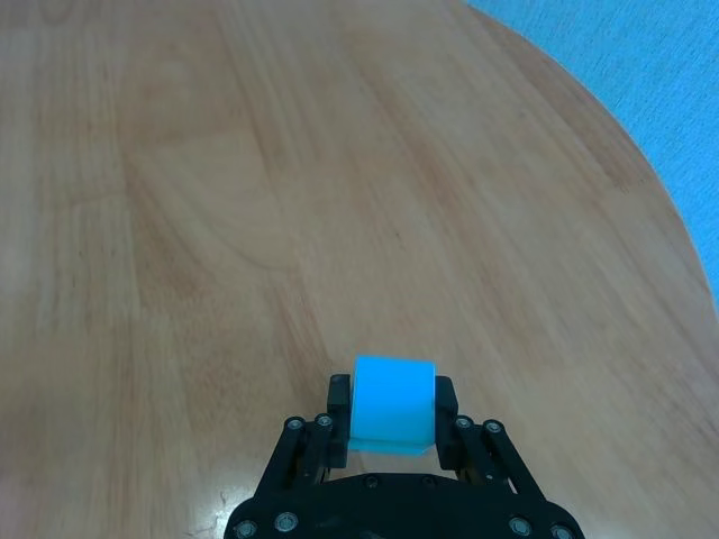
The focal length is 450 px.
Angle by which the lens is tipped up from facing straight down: 31°
